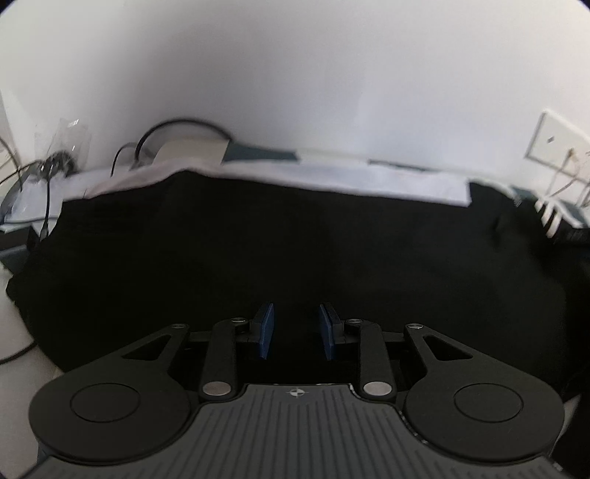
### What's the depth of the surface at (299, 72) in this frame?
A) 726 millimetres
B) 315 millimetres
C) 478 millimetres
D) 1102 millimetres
B

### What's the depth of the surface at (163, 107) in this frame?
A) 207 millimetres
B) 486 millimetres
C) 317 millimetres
C

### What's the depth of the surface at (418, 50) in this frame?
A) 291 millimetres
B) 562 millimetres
A

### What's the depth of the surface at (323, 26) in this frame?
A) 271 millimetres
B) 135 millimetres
A

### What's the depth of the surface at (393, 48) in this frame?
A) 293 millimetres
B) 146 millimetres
A

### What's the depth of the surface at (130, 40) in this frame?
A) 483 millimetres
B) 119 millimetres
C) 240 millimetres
C

